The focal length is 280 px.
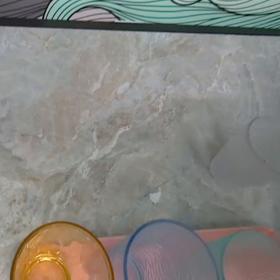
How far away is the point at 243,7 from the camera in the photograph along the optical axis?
680 mm

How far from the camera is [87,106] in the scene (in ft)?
1.52

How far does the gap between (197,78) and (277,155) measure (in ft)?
0.69

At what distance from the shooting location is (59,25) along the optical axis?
1.719 ft

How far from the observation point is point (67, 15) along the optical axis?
0.55m

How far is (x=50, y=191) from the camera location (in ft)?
1.25

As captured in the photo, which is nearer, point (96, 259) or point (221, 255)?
point (96, 259)

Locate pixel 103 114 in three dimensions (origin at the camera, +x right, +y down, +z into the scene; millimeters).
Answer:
(-64, -40, 469)

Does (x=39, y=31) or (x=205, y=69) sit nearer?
(x=39, y=31)

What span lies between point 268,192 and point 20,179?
390 millimetres

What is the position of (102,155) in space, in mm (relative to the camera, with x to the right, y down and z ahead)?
(-60, 22, 439)

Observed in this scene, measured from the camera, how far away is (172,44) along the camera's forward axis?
59.6cm

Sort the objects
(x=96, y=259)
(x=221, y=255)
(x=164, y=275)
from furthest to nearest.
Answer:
(x=221, y=255) → (x=164, y=275) → (x=96, y=259)

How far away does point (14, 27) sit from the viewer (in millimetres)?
474

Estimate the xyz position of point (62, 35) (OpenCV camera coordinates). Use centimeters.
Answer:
(-14.5, -18.3, 50.7)

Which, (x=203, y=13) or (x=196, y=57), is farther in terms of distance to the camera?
(x=203, y=13)

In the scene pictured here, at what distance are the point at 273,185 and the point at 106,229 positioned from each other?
0.29 metres

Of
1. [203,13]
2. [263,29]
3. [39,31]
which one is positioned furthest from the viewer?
[263,29]

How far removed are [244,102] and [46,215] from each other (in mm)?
413

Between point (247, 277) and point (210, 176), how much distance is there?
0.20 metres

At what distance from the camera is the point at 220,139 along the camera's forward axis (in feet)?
1.77

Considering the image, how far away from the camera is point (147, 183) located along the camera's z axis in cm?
45.0

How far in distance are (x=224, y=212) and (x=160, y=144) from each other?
13.0cm
